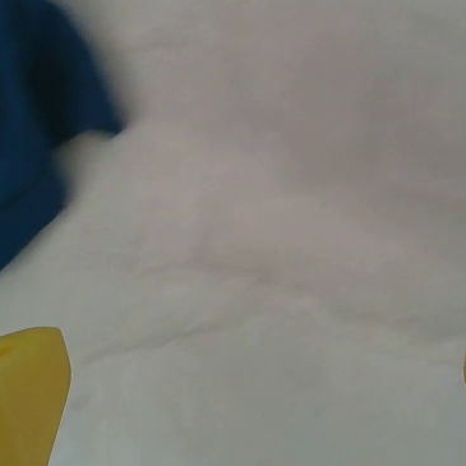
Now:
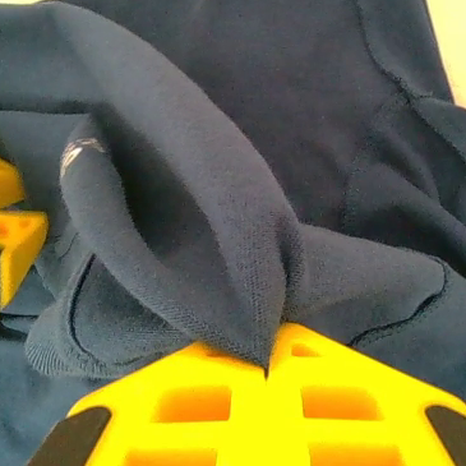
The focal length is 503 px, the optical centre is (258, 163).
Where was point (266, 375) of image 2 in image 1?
moved
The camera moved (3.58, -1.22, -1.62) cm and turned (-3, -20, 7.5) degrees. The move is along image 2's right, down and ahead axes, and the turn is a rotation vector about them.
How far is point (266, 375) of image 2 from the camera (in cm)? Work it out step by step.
In image 1: it moved, so can't triangulate
Depth by eye ≈ 7.1 cm
